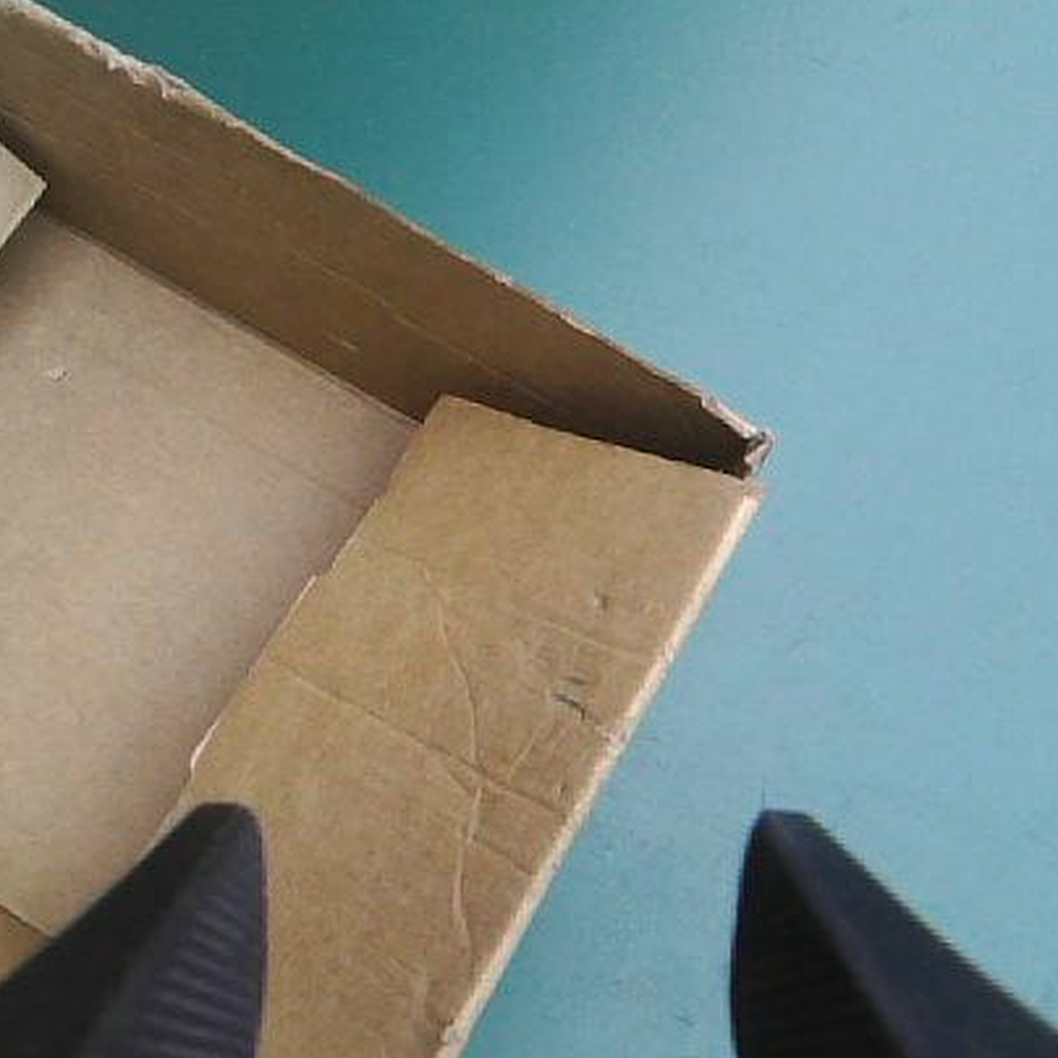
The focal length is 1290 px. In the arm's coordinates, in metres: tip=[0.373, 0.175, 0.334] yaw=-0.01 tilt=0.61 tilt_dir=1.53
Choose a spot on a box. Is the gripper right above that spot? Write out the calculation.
Box: pixel (113, 449)
Spot straight below the gripper: (465, 889)
Offset right in the image ≈ -0.100 m
Offset up in the image ≈ 0.117 m
Image right, in the arm's axes = (cos(yaw), sin(yaw)) = (cos(-0.01), sin(-0.01)) = (1.000, -0.010)
Image up, in the arm's axes = (-sin(yaw), cos(yaw)) = (0.010, 1.000)
Move = offset right × image right + offset up × image up = -0.100 × (1.000, -0.010) + 0.117 × (0.010, 1.000) = (-0.099, 0.118) m
Goal = tip + move = (0.373, 0.175) + (-0.099, 0.118) = (0.274, 0.293) m
Length of the move = √((-0.099)² + 0.118²) = 0.154 m
Lined up (within 0.02 m)? 0.154 ≥ 0.02, so no
